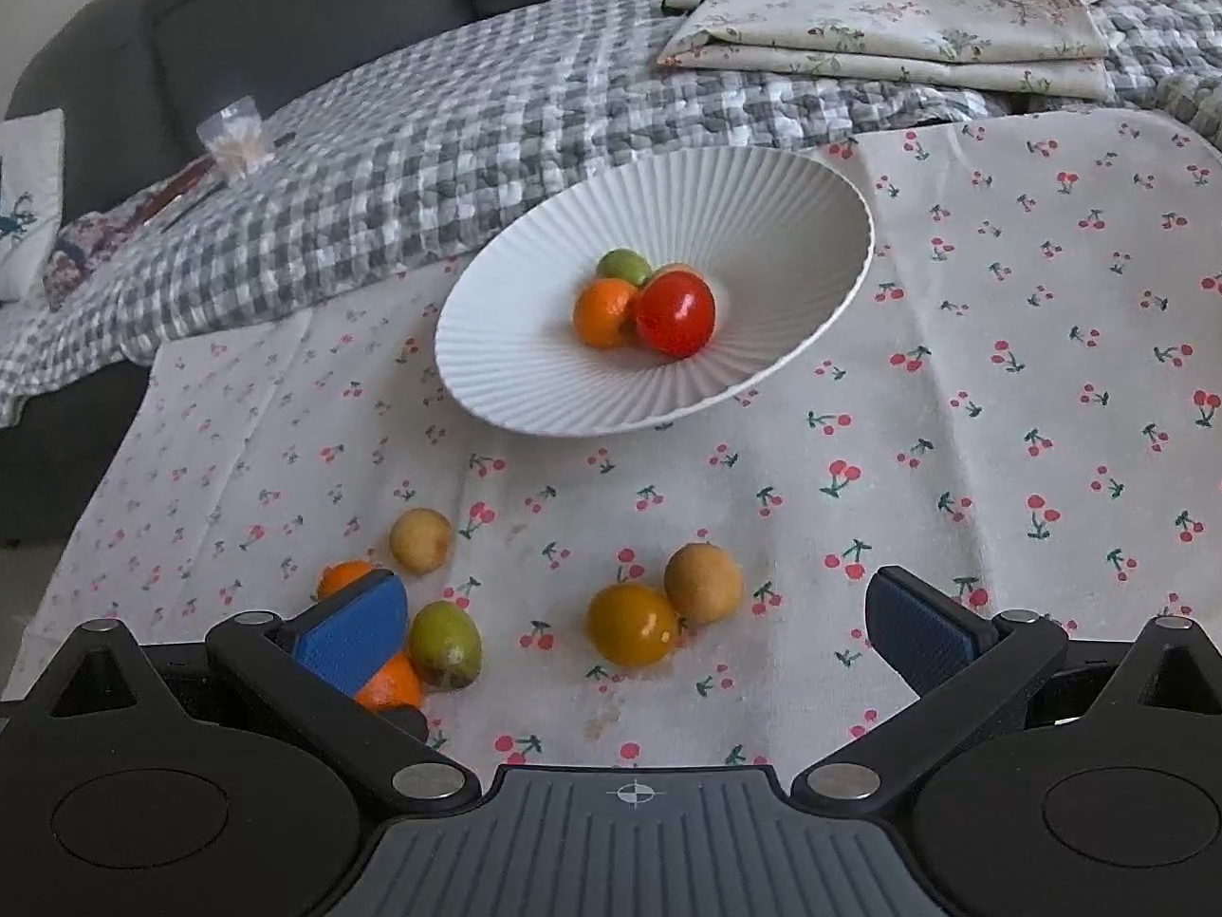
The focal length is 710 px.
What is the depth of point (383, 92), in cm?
70.9
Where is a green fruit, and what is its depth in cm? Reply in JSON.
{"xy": [444, 645], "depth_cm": 24.3}
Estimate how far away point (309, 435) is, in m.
0.399
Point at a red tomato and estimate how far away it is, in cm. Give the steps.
Pixel: (675, 307)
Opposite edges: (674, 271), (674, 357)
Apparent size = 357 - 271 = 86 px
True size ≈ 3.9 cm
Depth = focal length * true size / apparent size = 710 * 3.9 / 86 = 32.2 cm
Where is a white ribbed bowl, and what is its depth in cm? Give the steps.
Pixel: (776, 229)
Opposite edges: (441, 371), (867, 209)
Apparent size = sqrt((867 - 441)^2 + (371 - 209)^2) = 456 px
True size ≈ 21.2 cm
Depth = focal length * true size / apparent size = 710 * 21.2 / 456 = 33.0 cm
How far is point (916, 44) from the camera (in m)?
0.390
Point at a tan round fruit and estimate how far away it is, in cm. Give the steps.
Pixel: (702, 580)
Opposite edges: (680, 548), (725, 615)
Apparent size = sqrt((725 - 680)^2 + (615 - 548)^2) = 81 px
True size ≈ 2.8 cm
Depth = focal length * true size / apparent size = 710 * 2.8 / 81 = 24.5 cm
